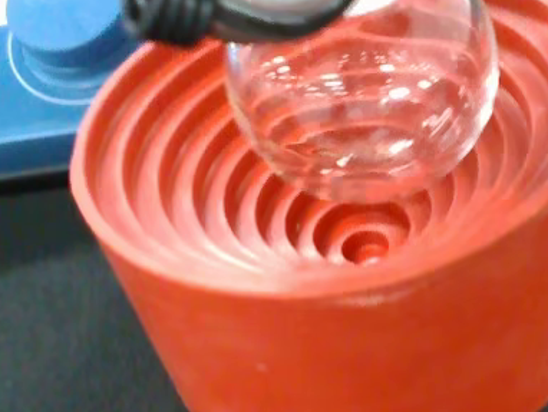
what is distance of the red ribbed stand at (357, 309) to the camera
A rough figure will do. 12 cm
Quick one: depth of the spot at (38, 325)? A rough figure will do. 20 cm
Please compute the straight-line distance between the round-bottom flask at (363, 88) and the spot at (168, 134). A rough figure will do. 4 cm
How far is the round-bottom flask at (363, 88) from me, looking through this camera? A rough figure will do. 14 cm
